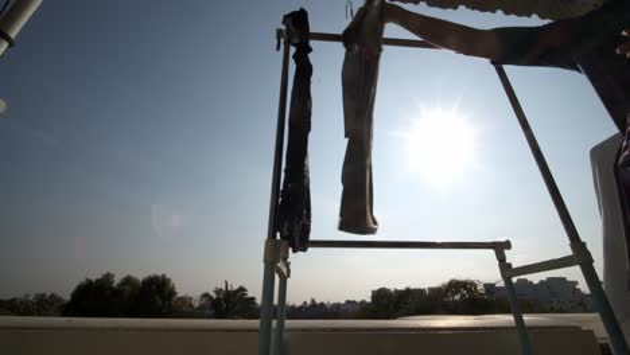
What size is the dark hanging garment seen at (298, 140) along its longest edge? No need to be exact.
66 cm
From the camera, how far is the horizontal metal bar seen at (405, 244)? No need to be exact.
120 cm
Please report the distance between the lens and the dark hanging garment seen at (298, 140). No need to be exact.
102 cm
Tell me the distance between the dark hanging garment seen at (298, 140) and the horizontal metal bar seen at (405, 244). No need to be exact.
49 cm
